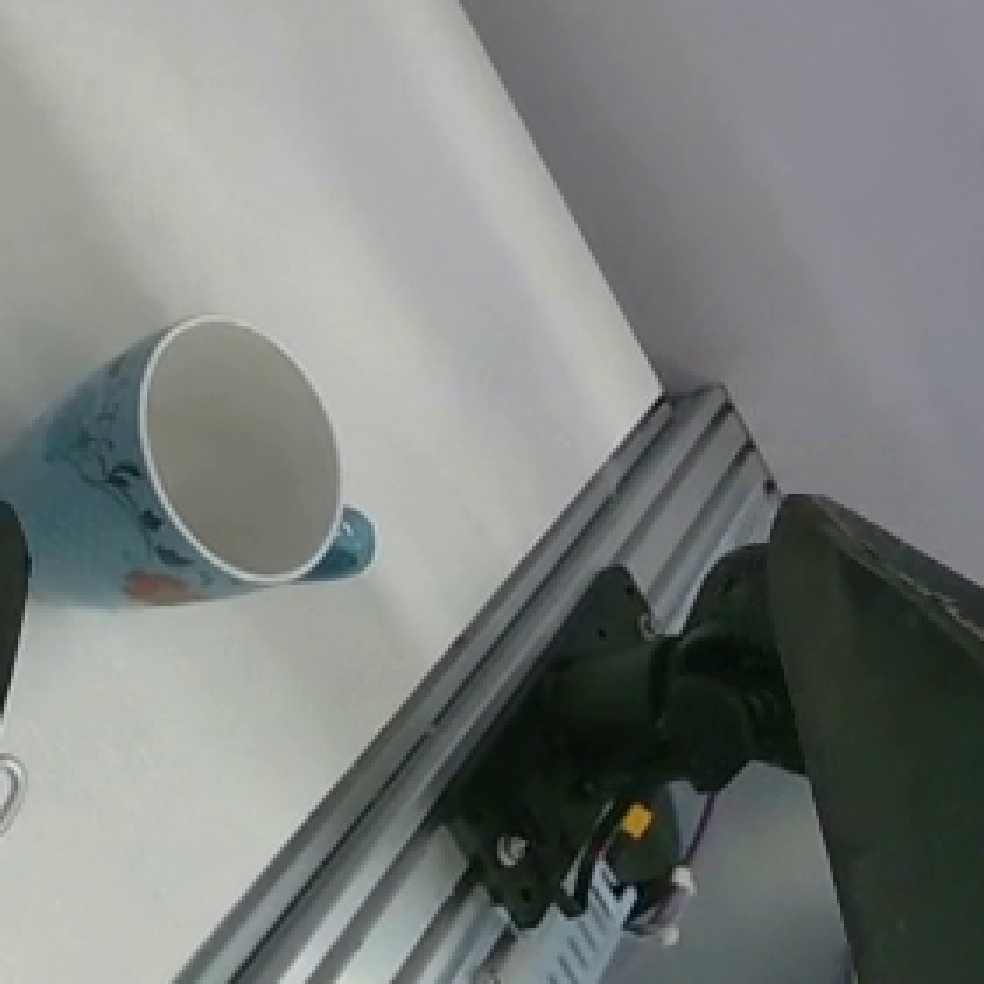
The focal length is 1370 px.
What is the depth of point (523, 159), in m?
0.794
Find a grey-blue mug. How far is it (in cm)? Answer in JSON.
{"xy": [211, 414], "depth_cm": 43.7}
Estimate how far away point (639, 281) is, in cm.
87.0
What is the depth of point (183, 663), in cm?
49.1
